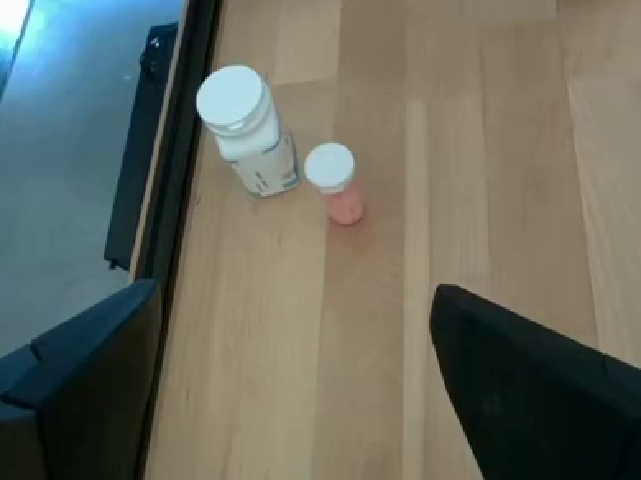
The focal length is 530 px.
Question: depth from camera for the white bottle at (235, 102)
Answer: 29.0cm

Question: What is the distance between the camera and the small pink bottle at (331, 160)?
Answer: 28.1cm

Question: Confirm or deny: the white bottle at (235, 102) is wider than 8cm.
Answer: No

